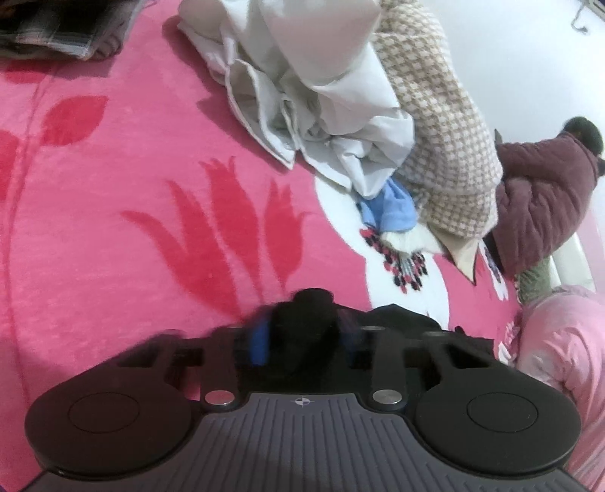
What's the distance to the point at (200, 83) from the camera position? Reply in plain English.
I'd estimate 203 millimetres.
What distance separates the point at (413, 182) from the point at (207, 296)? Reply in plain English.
I get 284 millimetres.
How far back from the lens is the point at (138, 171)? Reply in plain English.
Roughly 137 millimetres.
